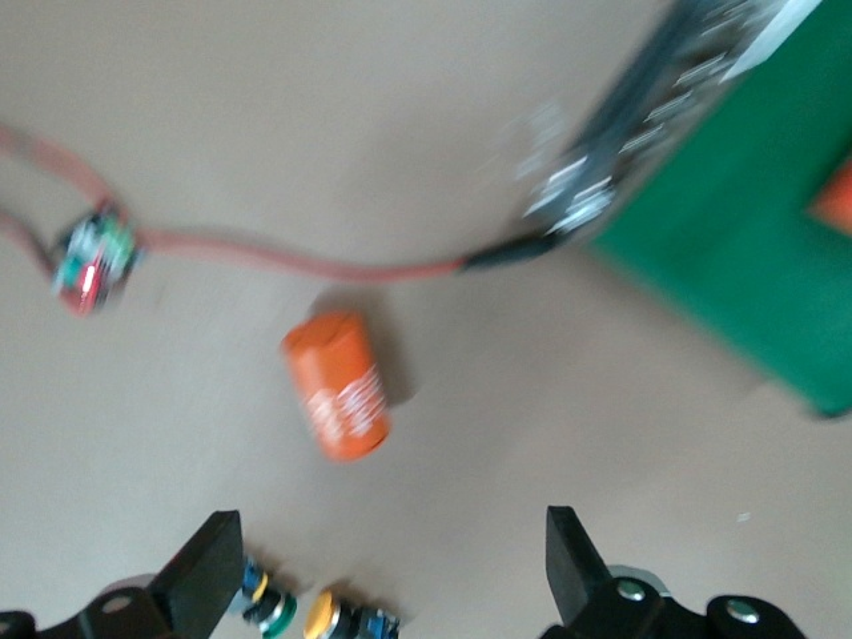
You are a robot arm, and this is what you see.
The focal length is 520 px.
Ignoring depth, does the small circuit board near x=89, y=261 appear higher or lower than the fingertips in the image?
higher
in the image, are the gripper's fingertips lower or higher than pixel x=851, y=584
higher
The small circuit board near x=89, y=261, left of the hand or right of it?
left
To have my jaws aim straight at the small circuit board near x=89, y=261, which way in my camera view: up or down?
up
